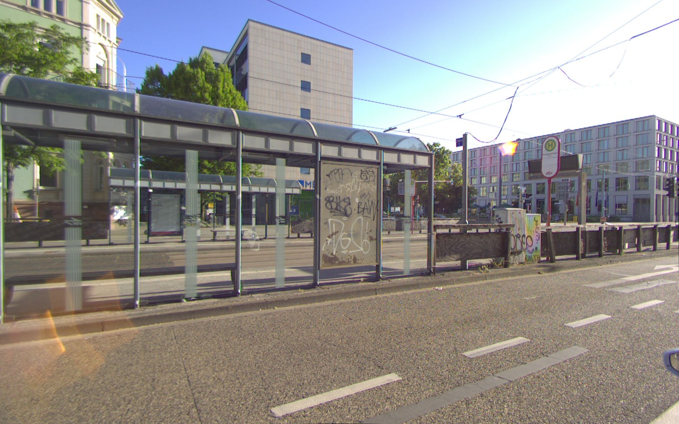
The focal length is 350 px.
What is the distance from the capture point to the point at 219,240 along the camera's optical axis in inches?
600

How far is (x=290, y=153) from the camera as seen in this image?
764cm

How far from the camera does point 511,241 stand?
9.13 m

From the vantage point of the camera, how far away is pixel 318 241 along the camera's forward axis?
6.17 metres

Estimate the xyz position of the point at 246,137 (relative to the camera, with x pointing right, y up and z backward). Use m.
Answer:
(-1.51, 1.17, -5.46)

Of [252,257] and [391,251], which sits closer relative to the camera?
[252,257]

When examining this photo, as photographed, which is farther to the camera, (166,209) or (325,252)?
(166,209)

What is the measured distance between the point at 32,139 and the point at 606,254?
14.5m

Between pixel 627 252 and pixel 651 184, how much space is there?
294ft

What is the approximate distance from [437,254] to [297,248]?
704 cm

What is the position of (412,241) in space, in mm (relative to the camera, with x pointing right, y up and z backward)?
(3427, -1273, -16910)

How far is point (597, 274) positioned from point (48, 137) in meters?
11.2

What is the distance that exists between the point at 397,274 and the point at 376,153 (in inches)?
93.8

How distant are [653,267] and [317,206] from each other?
944cm

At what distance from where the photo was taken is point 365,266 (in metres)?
8.06

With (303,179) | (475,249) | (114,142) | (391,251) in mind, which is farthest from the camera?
(303,179)

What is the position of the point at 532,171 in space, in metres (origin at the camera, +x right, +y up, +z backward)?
(6.83, 1.49, -12.50)

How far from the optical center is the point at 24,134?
17.2 feet

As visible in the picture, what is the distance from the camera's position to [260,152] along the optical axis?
7.19 m

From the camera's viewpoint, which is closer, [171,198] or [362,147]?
[362,147]

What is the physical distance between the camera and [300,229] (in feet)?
62.5

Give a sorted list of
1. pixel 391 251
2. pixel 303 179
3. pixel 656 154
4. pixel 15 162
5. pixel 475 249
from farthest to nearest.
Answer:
pixel 656 154 > pixel 303 179 > pixel 15 162 > pixel 391 251 > pixel 475 249

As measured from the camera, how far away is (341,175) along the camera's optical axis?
6.35 meters
